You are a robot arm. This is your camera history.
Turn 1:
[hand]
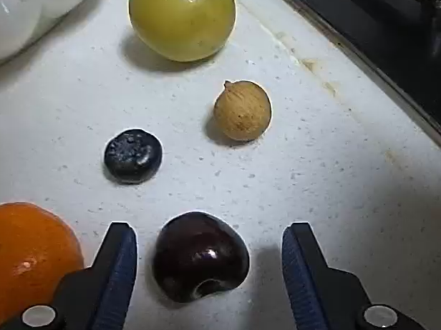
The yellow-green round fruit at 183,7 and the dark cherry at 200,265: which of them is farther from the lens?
The yellow-green round fruit is farther.
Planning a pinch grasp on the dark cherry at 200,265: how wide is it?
It measures about 2.8 cm.
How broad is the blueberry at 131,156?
I'd say 2.2 cm.
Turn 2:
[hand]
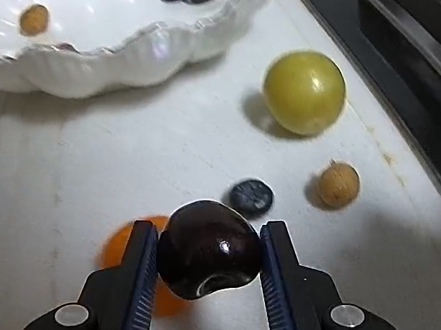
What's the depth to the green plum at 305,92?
Estimated at 23.1 cm.
